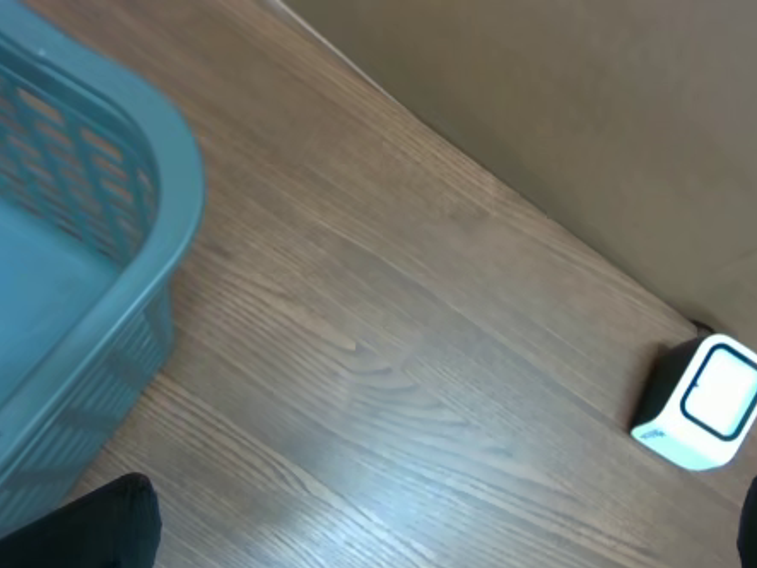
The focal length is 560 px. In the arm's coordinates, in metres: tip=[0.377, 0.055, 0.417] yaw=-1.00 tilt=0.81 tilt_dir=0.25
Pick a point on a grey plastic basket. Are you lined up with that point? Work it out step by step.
Grey plastic basket: pixel (48, 165)
Spot straight below the gripper: (283, 486)
Gap right in the picture: about -0.173 m
Gap up in the picture: about 0.197 m
Picture right, in the arm's axes = (cos(yaw), sin(yaw)) = (cos(-1.00), sin(-1.00)) = (0.540, -0.841)
Picture up, in the arm's axes = (-sin(yaw), cos(yaw)) = (0.841, 0.540)
Move = gap right * picture right + gap up * picture up = -0.173 * (0.540, -0.841) + 0.197 * (0.841, 0.540) = (0.072, 0.252) m
Target = tip + move = (0.377, 0.055) + (0.072, 0.252) = (0.449, 0.307) m
Length of the move = sqrt(0.072^2 + 0.252^2) = 0.262 m
Lined up (within 0.02 m)? 0.262 >= 0.02, so no
